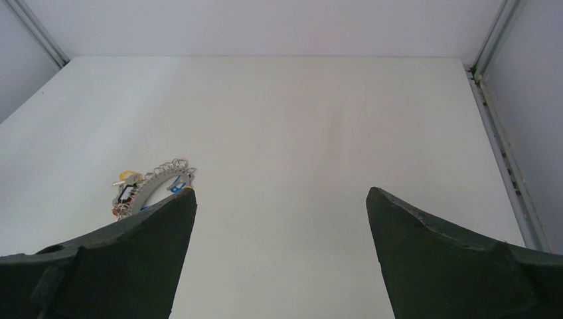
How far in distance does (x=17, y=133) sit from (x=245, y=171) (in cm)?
58.2

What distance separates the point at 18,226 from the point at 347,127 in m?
0.63

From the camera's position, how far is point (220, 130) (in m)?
0.60

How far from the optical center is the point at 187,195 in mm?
135

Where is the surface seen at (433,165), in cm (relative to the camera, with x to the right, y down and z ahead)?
(25.8, 0.9, 48.9)

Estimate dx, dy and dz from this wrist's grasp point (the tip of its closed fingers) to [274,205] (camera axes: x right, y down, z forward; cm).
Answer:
(-1.4, 5.9, 32.6)

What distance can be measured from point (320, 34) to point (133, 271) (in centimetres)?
70.2

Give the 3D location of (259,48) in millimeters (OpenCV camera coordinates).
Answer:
(-63, -292, 746)

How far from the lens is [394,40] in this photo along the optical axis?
665 millimetres

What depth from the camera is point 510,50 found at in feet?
1.87

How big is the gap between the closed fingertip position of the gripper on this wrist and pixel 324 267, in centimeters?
29.5

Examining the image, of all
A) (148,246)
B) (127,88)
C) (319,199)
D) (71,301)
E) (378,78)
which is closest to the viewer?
(71,301)

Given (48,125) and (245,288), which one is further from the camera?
(48,125)

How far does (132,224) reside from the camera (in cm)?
9.2

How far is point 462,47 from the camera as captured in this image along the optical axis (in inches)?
25.64

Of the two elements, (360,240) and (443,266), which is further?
(360,240)

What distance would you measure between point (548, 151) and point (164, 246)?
22.58 inches

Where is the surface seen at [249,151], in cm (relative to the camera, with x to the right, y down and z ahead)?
(-6.7, -1.5, 55.4)

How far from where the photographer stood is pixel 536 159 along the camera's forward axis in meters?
0.47

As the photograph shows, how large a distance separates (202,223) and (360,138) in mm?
325

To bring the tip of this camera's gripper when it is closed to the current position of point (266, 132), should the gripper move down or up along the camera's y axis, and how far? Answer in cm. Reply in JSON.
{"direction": "up", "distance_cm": 7.2}

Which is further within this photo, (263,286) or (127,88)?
(127,88)

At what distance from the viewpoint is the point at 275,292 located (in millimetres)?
391

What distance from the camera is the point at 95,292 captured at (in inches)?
2.71

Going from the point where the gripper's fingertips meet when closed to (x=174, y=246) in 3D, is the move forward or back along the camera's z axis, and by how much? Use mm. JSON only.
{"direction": "back", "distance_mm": 31}

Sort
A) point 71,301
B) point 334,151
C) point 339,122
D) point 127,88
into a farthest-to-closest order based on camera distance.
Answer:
point 127,88, point 339,122, point 334,151, point 71,301

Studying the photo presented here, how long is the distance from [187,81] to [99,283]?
2.361ft
